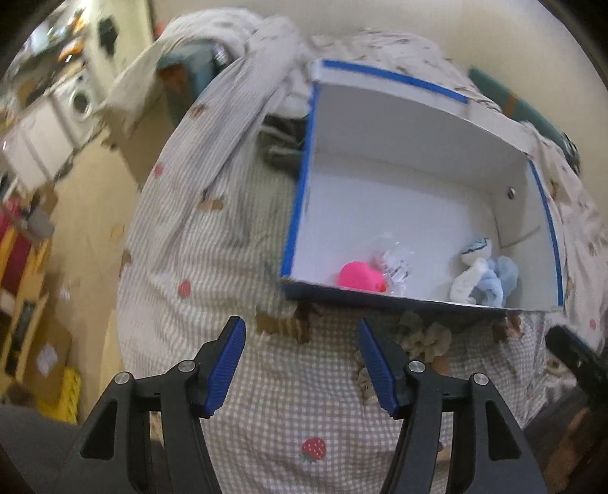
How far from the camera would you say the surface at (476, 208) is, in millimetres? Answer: 303 millimetres
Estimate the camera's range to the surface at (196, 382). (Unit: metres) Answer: 0.070 metres
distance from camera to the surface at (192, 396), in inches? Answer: 2.5 inches
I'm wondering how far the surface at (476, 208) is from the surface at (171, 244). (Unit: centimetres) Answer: 47.1 centimetres
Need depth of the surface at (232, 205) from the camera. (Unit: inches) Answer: 12.4 inches
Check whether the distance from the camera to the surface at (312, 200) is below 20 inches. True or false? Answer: true
